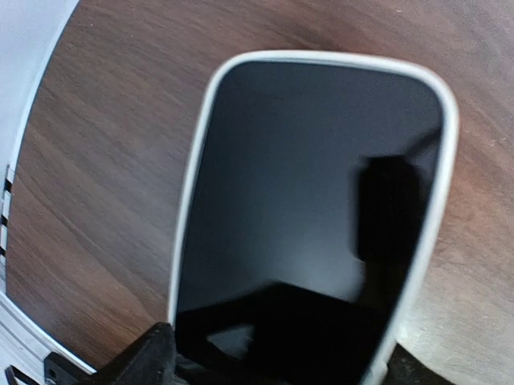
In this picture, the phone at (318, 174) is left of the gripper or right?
Confirmed: right.

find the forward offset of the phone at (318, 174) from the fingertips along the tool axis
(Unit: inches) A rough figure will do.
Roughly 1 in ahead of the tips.

